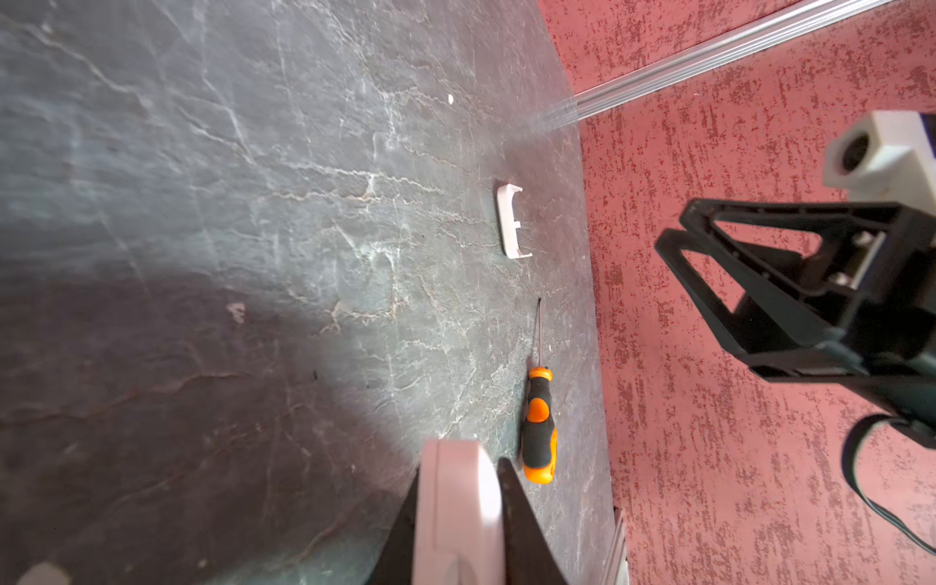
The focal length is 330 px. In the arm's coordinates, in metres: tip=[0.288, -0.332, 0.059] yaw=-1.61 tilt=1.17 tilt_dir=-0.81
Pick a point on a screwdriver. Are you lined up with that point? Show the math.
Screwdriver: at (537, 430)
Going straight down, the gripper lands at: (341, 461)
Offset right in the image ≈ 0.164 m
Offset up in the image ≈ -0.008 m (as if seen from straight overhead; perspective puts the point's pixel above the landing spot)
Image right, in the arm's axes = (cos(yaw), sin(yaw)) = (cos(-1.61), sin(-1.61)) = (-0.039, -0.999)
Image up, in the arm's axes = (-sin(yaw), cos(yaw)) = (0.999, -0.039)
Move = offset right · image right + offset up · image up = 0.164 · (-0.039, -0.999) + (-0.008) · (0.999, -0.039) = (-0.014, -0.164) m
New position = tip + move = (0.288, -0.332) + (-0.014, -0.164) = (0.274, -0.496) m
Distance to move = √((-0.014)² + (-0.164)²) = 0.165 m
Lined up (within 0.02 m)? 0.165 ≥ 0.02, so no
